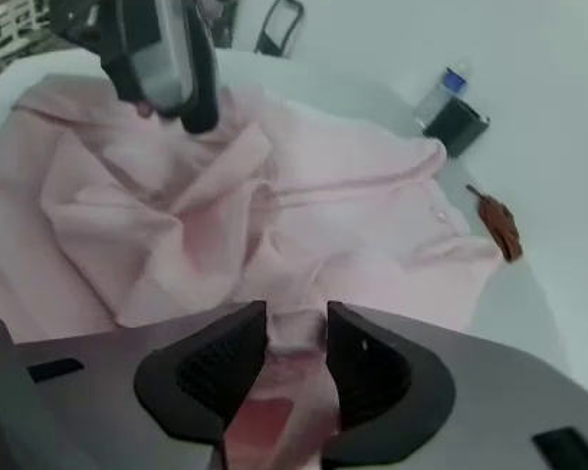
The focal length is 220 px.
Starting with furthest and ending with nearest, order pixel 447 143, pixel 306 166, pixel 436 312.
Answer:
pixel 447 143 > pixel 306 166 > pixel 436 312

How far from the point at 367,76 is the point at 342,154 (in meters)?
0.651

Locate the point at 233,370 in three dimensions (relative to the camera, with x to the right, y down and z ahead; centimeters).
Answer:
(-2.5, 5.7, 8.4)

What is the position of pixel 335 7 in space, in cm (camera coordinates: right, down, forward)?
(19.5, -101.5, 65.6)

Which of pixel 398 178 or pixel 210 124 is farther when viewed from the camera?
pixel 398 178

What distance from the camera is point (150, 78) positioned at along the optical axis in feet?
0.236

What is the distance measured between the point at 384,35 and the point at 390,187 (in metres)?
0.687

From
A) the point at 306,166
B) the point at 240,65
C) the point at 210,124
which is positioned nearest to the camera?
the point at 210,124

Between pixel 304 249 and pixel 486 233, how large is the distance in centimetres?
38.2

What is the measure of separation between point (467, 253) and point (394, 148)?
0.592ft

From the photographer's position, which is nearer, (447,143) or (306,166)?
(306,166)

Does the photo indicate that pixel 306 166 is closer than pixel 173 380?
No

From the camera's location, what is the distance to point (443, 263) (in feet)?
0.698

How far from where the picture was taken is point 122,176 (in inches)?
6.00

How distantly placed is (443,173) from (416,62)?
0.396 meters

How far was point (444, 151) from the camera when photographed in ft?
1.010

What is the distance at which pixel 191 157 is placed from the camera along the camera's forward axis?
184 millimetres

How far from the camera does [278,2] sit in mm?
987

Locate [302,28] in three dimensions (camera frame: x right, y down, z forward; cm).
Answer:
(5.1, -115.7, 89.5)

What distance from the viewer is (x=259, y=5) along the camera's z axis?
3.703 feet

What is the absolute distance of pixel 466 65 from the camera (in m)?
0.355

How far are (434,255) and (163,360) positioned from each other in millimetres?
269

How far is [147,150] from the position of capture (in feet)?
0.555
